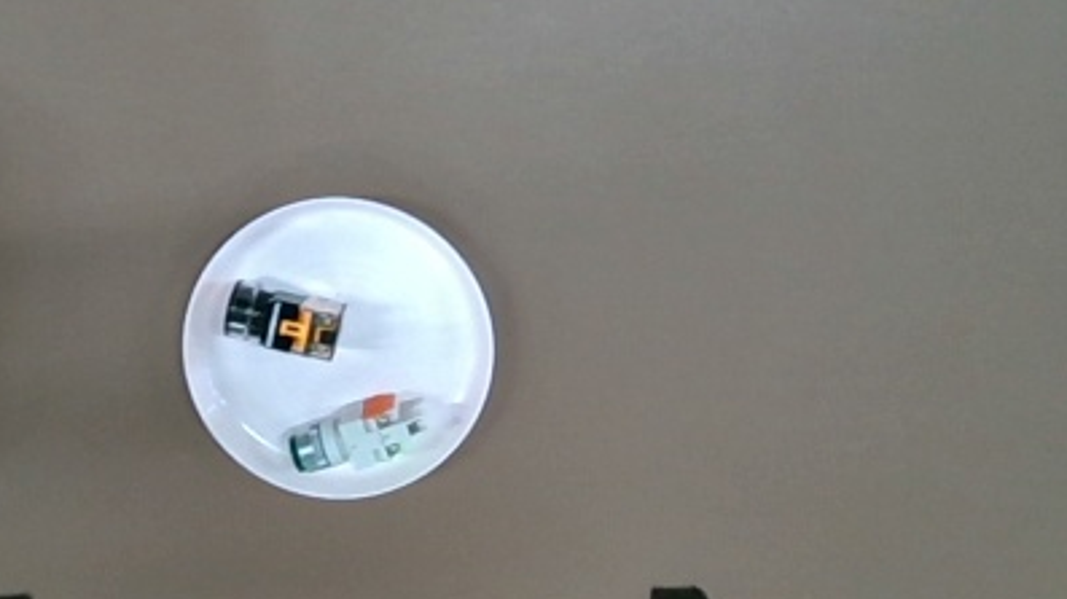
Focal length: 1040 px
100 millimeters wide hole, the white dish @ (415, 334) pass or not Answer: no
